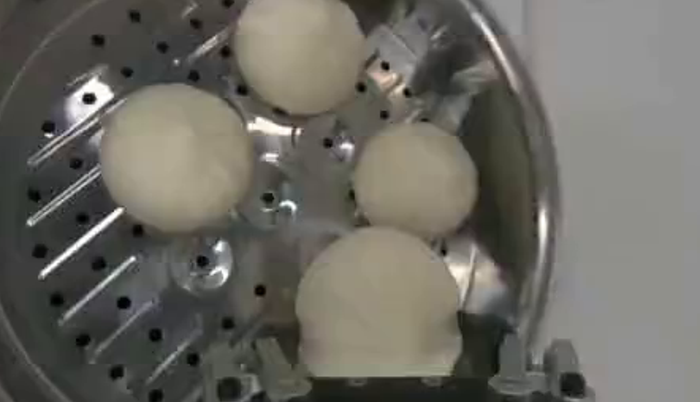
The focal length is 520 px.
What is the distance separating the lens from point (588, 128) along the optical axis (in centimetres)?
49.6

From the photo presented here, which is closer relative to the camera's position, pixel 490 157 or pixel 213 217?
pixel 213 217

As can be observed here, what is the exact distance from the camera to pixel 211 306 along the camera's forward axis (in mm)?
276

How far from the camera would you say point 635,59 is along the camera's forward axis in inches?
18.14

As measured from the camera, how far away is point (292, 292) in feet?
0.96

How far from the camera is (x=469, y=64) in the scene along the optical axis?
0.30 m

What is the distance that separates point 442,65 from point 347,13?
69mm

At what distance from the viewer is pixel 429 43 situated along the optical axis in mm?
316

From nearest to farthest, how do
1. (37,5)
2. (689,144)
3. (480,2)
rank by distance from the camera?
(37,5)
(480,2)
(689,144)

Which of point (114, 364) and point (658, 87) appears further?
point (658, 87)

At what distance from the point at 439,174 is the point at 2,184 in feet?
0.72

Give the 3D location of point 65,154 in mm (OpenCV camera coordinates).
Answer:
(-145, -24, 264)

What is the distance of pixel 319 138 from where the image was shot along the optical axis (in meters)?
0.31

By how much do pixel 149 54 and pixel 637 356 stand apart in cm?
43.2

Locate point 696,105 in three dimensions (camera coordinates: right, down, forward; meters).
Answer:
(0.307, -0.085, 0.449)

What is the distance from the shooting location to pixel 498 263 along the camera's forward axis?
0.29 m

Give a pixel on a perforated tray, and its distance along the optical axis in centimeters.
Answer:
[84,288], 25.5 centimeters

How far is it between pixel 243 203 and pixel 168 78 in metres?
0.08
